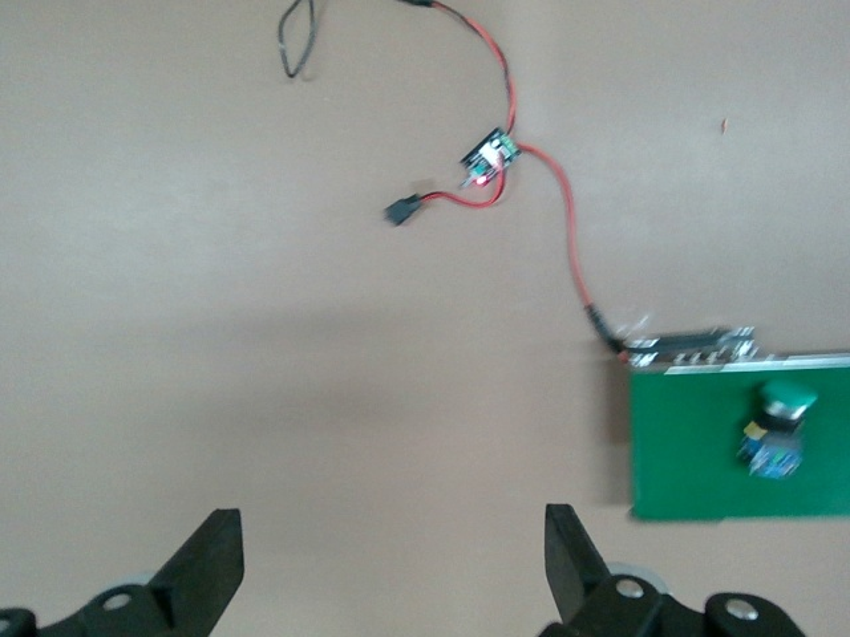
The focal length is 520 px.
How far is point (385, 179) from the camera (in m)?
0.536
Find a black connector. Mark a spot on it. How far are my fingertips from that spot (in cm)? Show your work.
Where the fingertips would meet: at (396, 518), depth ~ 16.4 cm
Black connector: at (403, 209), depth ~ 52.7 cm
Ahead = object depth - fingertip depth = 52.7 - 16.4 = 36.3 cm
Right of the fingertips ~ -1.6 cm
Down from the fingertips ~ -18.0 cm
Total distance = sqrt(ahead**2 + right**2 + down**2) = sqrt(36.3**2 + (-1.6)**2 + (-18.0)**2) = 40.5 cm
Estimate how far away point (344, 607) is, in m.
0.627
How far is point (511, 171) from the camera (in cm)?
51.9
